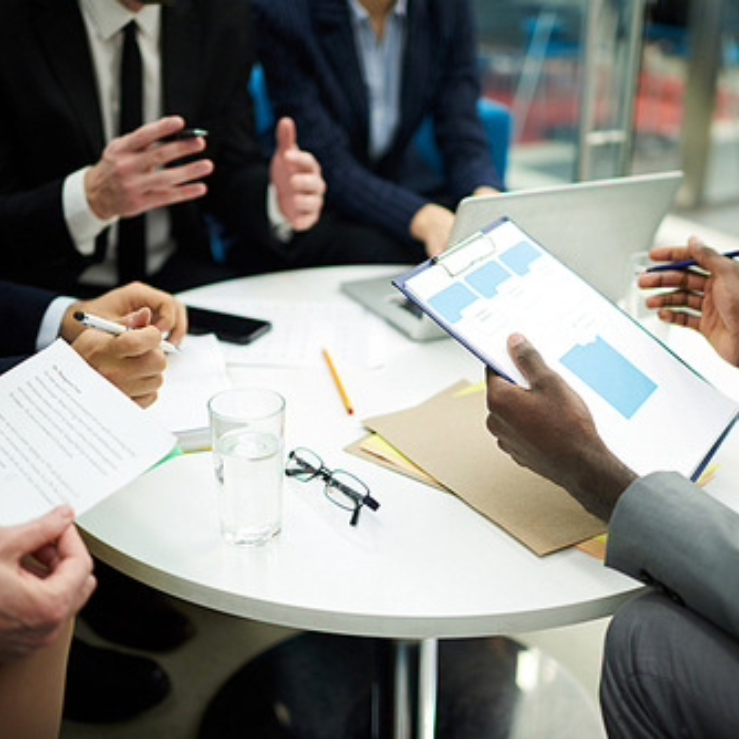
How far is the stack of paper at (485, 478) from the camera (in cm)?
108.1
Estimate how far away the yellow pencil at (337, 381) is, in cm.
128.0
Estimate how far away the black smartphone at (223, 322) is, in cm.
145.6
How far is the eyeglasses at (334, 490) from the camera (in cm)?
103.4
